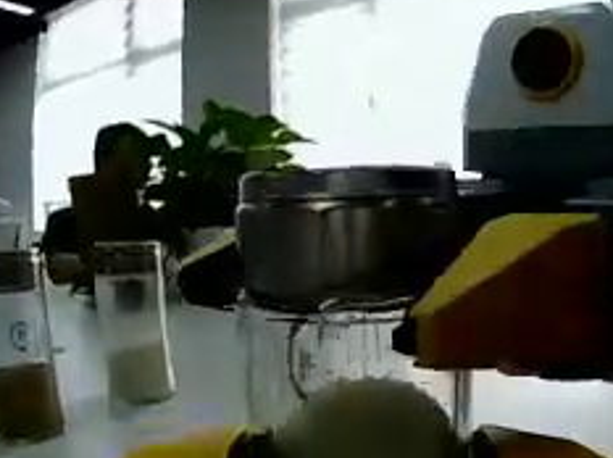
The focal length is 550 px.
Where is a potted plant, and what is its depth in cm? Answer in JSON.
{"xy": [201, 159], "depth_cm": 96.8}
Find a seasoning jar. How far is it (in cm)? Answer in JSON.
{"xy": [130, 290], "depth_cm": 37.4}
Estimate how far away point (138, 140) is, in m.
1.015
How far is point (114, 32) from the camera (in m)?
3.477
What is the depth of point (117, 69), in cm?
344.0
